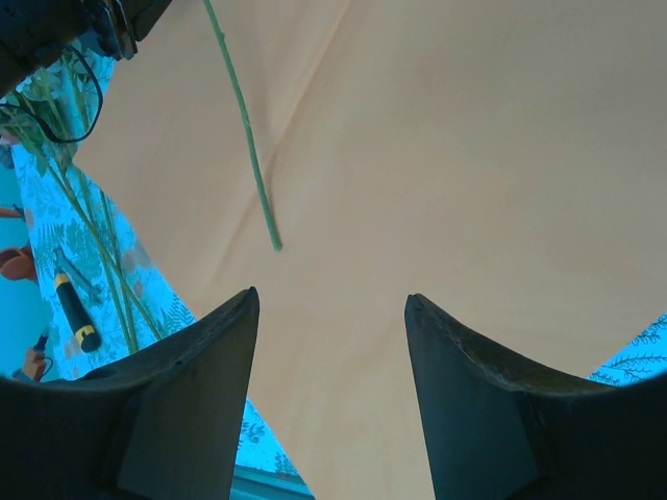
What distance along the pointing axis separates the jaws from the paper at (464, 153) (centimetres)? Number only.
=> 13.4
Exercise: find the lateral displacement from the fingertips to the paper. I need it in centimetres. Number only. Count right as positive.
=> 8.3
